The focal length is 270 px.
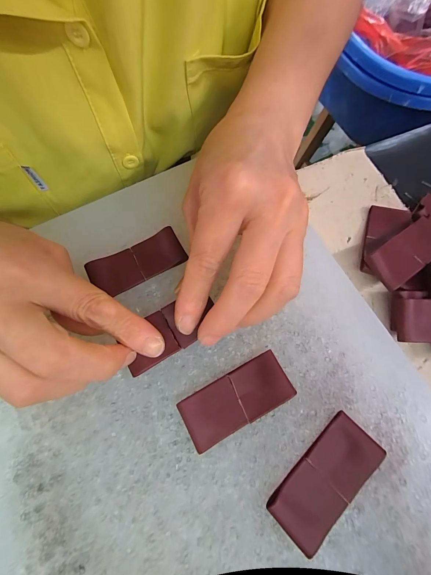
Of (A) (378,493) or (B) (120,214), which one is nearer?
(A) (378,493)

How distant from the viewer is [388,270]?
173mm

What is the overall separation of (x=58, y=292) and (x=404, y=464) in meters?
0.20

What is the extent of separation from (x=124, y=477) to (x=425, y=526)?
15.1cm

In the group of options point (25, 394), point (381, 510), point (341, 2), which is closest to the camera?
point (25, 394)

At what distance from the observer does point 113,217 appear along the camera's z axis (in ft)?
0.64

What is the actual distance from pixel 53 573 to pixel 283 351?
0.15 m

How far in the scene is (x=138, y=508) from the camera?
13.6 centimetres

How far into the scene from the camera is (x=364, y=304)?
16.8cm

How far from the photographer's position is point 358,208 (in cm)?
21.4

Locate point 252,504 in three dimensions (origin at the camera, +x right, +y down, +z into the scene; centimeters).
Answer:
(1.8, 10.8, 13.5)

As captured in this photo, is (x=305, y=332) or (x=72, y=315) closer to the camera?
(x=72, y=315)

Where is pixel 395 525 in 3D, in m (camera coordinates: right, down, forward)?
(0.088, 0.116, 0.132)

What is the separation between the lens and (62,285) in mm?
130

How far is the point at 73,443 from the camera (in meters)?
0.15

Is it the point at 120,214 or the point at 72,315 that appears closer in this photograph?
the point at 72,315

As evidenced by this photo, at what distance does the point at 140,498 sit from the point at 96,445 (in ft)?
0.12

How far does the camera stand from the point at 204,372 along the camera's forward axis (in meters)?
0.16

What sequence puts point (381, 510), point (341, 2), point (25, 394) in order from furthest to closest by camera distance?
point (341, 2)
point (381, 510)
point (25, 394)

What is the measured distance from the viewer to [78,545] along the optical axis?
0.432 feet

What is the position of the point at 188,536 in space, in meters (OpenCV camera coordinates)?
(-0.013, 0.121, 0.132)

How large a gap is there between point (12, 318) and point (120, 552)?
0.12 meters

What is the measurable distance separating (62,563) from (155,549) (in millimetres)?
44
